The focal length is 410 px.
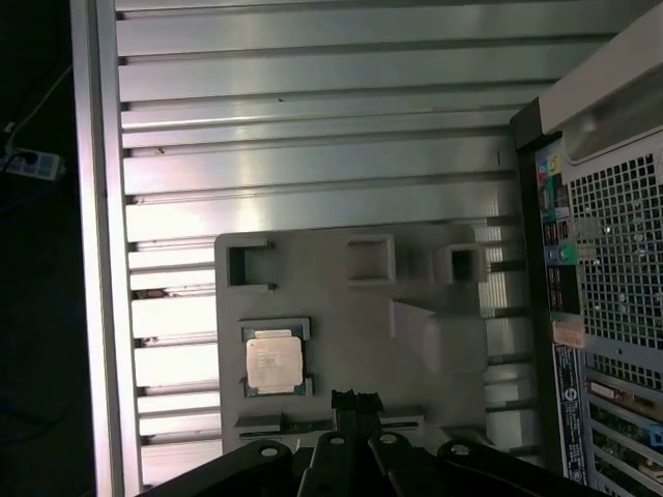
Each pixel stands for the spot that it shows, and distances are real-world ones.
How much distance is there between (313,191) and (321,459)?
0.27 metres

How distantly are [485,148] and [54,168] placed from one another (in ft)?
3.93

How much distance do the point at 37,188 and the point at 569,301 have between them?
1318 millimetres

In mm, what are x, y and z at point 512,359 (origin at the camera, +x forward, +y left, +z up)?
(349, -155, -91)

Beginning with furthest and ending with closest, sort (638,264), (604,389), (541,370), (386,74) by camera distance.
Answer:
(386,74), (541,370), (604,389), (638,264)

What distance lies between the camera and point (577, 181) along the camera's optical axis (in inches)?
11.45

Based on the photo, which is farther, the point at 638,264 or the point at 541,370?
the point at 541,370

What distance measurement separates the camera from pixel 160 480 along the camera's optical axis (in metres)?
0.33

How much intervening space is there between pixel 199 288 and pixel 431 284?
0.637 ft

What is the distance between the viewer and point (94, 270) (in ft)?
1.10

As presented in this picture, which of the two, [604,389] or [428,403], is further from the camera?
[428,403]

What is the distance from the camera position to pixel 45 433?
1.12 metres

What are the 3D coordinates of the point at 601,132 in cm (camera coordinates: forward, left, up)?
(26.2, -17.4, 7.9)

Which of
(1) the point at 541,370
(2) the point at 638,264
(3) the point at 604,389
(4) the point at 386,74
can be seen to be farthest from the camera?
(4) the point at 386,74

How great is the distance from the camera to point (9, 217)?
3.702 ft

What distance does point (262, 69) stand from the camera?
35.1 centimetres

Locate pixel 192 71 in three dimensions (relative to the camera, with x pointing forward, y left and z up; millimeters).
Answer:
(348, 119, 155)

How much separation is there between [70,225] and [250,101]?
1.03 meters

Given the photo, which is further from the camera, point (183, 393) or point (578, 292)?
point (183, 393)

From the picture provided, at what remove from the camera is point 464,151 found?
0.36 m

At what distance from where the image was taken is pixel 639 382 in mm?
250

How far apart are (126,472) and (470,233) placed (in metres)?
0.35

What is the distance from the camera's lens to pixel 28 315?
112.4 centimetres
